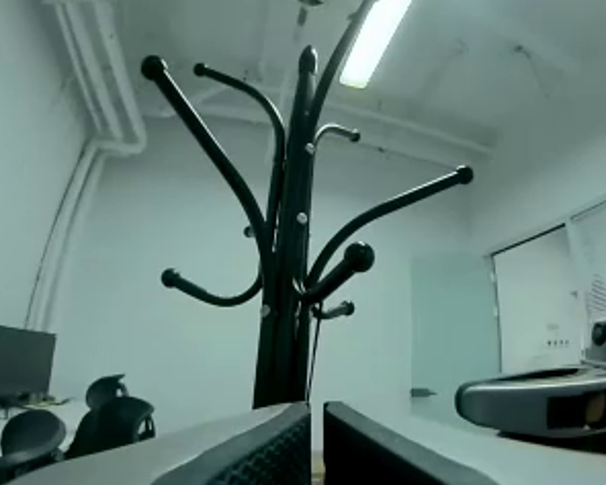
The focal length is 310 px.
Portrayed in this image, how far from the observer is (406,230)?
3.03 meters

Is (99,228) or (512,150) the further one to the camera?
(512,150)

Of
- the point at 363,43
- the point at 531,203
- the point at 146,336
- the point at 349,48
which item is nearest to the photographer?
the point at 349,48

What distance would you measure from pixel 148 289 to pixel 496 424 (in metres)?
2.53

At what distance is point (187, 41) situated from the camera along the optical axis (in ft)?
7.78

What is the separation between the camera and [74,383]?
1914mm

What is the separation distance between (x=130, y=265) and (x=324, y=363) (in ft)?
5.81

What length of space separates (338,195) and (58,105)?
8.033 ft

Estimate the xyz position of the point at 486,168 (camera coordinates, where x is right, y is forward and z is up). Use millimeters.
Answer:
(2064, 3145, 853)

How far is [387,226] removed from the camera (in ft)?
9.81

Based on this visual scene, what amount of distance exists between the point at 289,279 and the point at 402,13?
5.794 ft

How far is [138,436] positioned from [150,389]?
1.40 m

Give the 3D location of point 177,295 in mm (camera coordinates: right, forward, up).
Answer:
(-994, 2325, -415)

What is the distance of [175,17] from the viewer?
212.7 cm

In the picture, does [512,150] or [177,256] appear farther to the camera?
[512,150]

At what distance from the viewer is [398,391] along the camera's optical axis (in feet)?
8.16

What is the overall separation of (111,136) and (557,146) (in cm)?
391.4

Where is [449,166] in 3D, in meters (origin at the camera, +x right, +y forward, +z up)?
(1.687, 3.327, 0.891)

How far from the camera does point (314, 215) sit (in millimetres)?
2835

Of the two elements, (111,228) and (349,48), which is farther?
(111,228)

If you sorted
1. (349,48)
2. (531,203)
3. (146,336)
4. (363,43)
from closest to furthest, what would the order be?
(349,48), (363,43), (146,336), (531,203)

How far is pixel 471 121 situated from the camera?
2974 mm

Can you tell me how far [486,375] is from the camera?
2.61 metres
